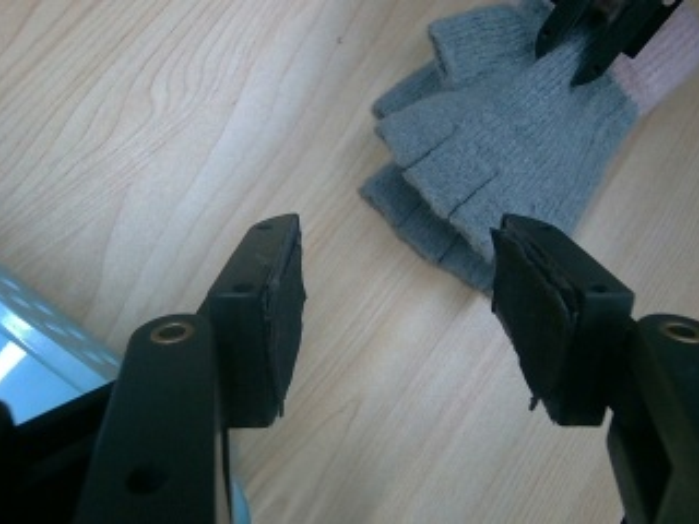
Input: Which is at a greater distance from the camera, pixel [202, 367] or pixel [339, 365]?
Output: Pixel [339, 365].
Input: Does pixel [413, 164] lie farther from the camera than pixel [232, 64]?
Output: No.
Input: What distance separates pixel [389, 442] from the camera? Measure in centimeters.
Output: 19.9 cm.
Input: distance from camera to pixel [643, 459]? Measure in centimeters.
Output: 6.7 cm.
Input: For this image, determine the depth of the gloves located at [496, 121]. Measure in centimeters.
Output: 18.3 cm.
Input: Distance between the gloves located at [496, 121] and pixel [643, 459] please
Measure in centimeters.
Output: 14.4 cm.
